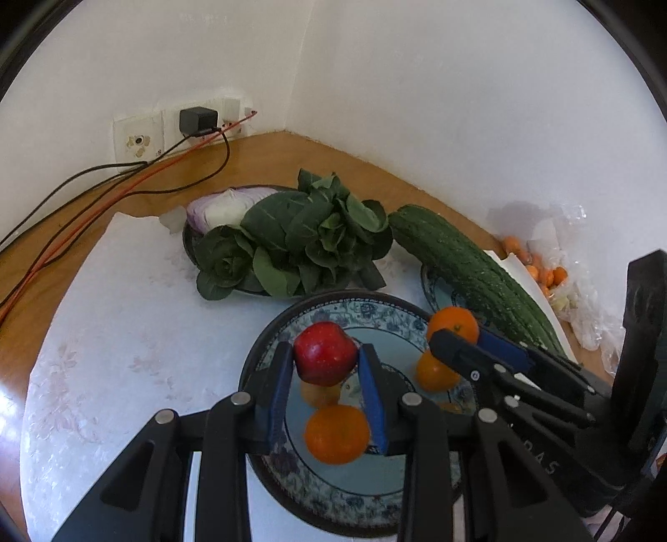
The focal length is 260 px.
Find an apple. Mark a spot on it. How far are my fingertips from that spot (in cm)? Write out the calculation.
Where the fingertips would meet: at (322, 351), depth ≈ 13.1 cm
Apple: at (325, 352), depth ≈ 10.9 cm
Ahead = object depth - fingertip depth = 10.9 - 13.1 = -2.2 cm
Right of the fingertips ≈ 0.2 cm
Down from the fingertips ≈ -0.5 cm
Distance = sqrt(ahead^2 + right^2 + down^2) = sqrt((-2.2)^2 + 0.2^2 + (-0.5)^2) = 2.3 cm
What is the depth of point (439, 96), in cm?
34.0
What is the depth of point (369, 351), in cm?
11.1
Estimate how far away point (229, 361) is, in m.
0.155
